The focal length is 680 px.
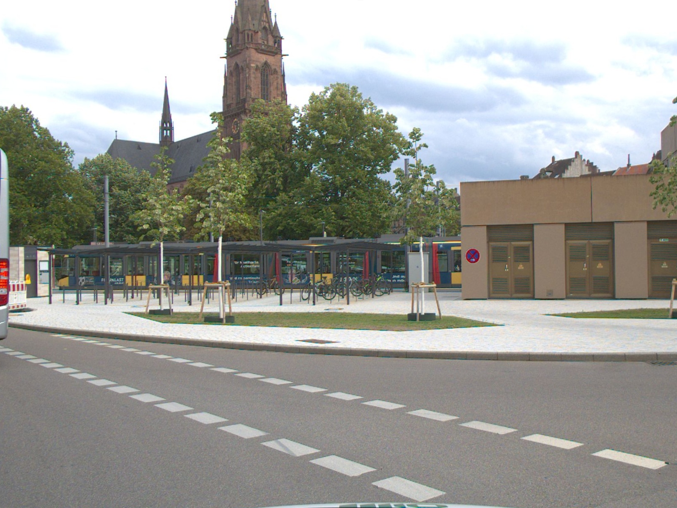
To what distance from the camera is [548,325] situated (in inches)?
655

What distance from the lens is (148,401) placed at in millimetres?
7550

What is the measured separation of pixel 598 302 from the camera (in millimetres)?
24343

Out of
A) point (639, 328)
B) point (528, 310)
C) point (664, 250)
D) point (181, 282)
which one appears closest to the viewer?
point (639, 328)

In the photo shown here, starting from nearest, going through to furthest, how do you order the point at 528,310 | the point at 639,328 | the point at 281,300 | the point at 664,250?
the point at 639,328, the point at 528,310, the point at 664,250, the point at 281,300

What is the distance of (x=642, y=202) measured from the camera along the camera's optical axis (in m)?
25.4

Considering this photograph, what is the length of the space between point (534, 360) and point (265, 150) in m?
71.2

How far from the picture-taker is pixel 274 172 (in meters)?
79.2

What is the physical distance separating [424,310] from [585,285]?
7.04 metres

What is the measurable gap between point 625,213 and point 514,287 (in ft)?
16.4

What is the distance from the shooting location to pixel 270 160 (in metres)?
77.1

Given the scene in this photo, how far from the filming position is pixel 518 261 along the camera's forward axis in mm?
27249

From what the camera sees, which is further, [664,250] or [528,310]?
[664,250]

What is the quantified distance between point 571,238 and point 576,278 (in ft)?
5.03

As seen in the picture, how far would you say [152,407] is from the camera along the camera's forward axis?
7261mm

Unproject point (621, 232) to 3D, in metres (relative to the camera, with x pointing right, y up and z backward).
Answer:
(10.88, 0.78, -25.96)

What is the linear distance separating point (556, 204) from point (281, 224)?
166 feet

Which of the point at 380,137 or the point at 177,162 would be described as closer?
the point at 177,162

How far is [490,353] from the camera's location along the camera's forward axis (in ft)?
36.7

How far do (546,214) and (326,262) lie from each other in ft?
60.6

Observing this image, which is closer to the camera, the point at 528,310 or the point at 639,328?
the point at 639,328

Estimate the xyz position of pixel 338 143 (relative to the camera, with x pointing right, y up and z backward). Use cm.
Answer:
(2, 1171, -7622)

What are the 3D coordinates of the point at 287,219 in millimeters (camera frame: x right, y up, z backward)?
(-5504, 3605, -74501)
